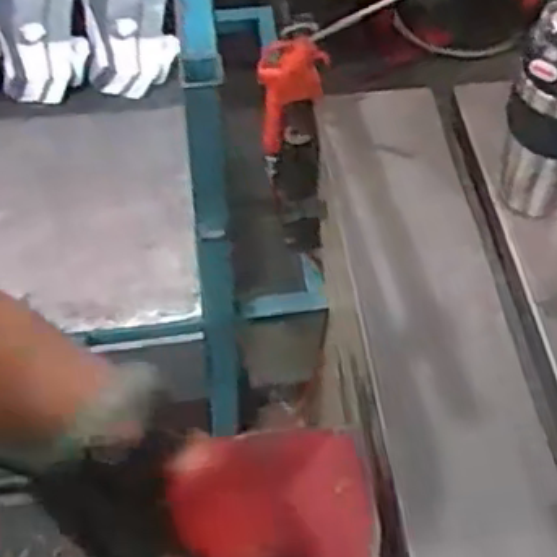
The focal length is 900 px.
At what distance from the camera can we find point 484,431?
0.653 m

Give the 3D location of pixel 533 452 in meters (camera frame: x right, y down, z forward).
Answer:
(0.179, 0.122, 0.633)

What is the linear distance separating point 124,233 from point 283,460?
2.102 ft

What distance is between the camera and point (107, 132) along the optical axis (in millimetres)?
1263

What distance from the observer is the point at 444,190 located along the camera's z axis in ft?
2.525

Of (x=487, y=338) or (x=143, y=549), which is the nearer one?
(x=143, y=549)

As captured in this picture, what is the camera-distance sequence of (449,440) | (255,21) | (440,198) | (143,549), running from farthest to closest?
(255,21) → (440,198) → (449,440) → (143,549)

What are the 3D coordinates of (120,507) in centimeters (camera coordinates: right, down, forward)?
(-7.4, 10.7, 44.5)

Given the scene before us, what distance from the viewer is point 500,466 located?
2.093 feet

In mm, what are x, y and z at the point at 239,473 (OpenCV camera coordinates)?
(-20, 101, 483)

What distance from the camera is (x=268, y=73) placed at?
0.829 m

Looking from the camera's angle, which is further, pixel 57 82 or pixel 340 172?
pixel 57 82

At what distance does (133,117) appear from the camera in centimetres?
127.7

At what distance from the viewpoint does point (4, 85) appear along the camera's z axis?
1.279m

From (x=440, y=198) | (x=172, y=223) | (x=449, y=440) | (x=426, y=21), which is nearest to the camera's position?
(x=449, y=440)

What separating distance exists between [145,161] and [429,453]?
0.693 metres

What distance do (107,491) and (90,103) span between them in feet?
3.065

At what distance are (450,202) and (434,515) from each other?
0.854 ft

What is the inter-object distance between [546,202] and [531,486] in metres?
0.250

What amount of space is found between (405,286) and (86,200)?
60.3cm

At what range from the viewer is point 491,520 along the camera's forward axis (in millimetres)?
624

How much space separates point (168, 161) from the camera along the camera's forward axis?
1.219 meters
